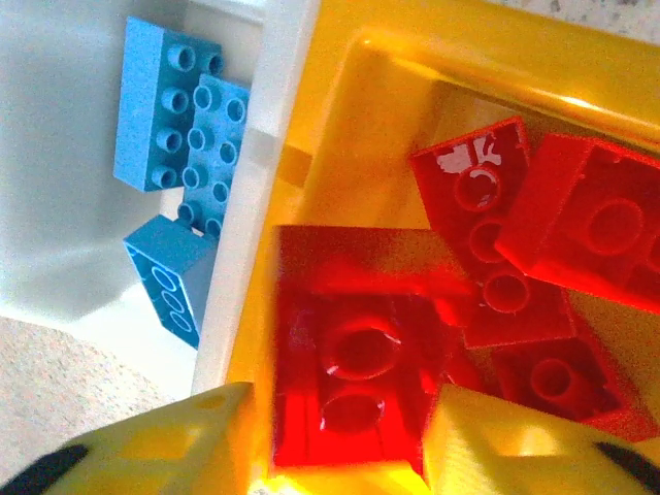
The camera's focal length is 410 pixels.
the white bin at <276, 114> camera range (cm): 8
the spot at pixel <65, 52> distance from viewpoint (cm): 14
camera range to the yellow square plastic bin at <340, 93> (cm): 7
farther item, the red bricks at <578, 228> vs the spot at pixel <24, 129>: spot at pixel <24, 129>
